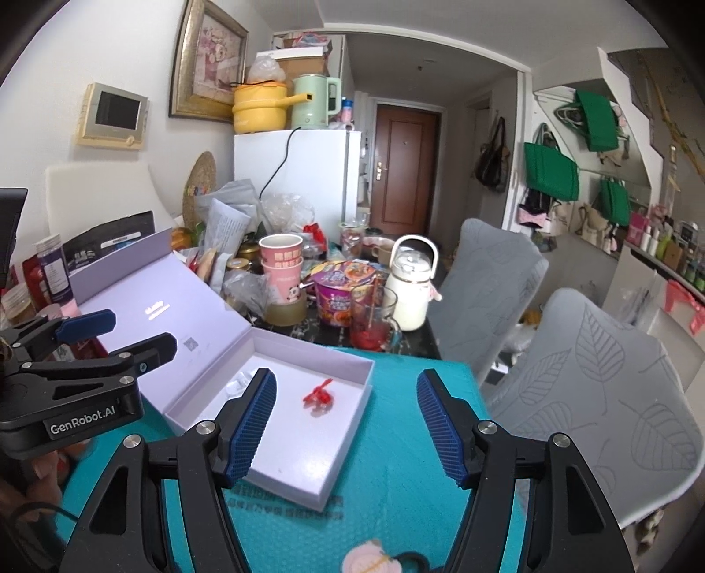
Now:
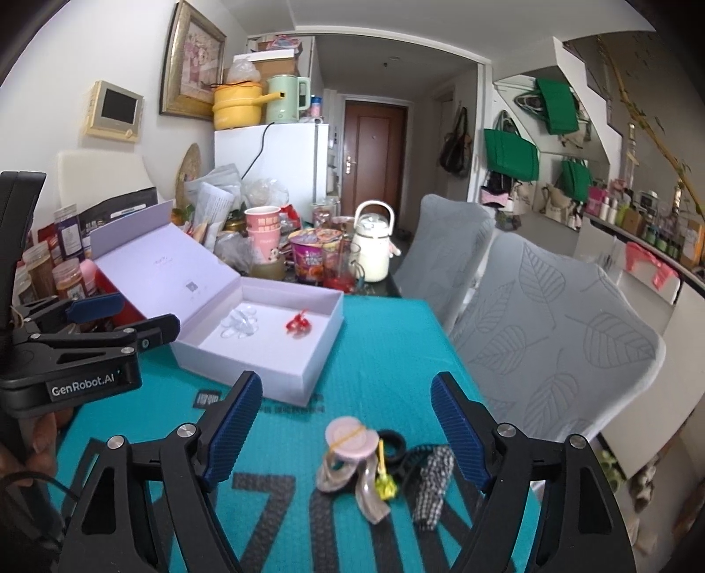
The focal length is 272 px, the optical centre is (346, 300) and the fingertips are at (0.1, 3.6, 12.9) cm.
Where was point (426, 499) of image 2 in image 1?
out of view
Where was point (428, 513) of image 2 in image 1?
out of view
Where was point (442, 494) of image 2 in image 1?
out of view
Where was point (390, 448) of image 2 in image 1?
[411, 568]
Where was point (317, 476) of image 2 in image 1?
out of view
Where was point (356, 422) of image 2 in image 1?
[378, 551]
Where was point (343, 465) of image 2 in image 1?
out of view
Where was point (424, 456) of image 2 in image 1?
out of view
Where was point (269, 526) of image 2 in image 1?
out of view
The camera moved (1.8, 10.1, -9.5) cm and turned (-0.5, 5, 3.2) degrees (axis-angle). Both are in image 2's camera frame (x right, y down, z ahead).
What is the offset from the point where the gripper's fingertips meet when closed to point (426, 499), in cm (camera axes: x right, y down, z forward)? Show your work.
Match in image 1: out of view, so can't triangulate
Depth by eye ≈ 20.7 cm
Right of the camera ≈ 7.9 cm
Down from the camera ≈ 19.6 cm
From the fingertips = (right, down, depth) − fingertips = (7.9, 19.6, 20.7) − (0.1, 3.6, 12.9) = (7.8, 16.0, 7.8) cm
If I closed now, would that point be between the fingertips? no
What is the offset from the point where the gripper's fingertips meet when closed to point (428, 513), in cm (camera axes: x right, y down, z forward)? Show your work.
Match in image 1: out of view, so can't triangulate
Depth by eye ≈ 19.2 cm
Right of the camera ≈ 7.9 cm
Down from the camera ≈ 20.4 cm
From the fingertips = (right, down, depth) − fingertips = (7.9, 20.4, 19.2) − (0.1, 3.6, 12.9) = (7.8, 16.8, 6.3) cm
If I closed now, would that point be between the fingertips? no
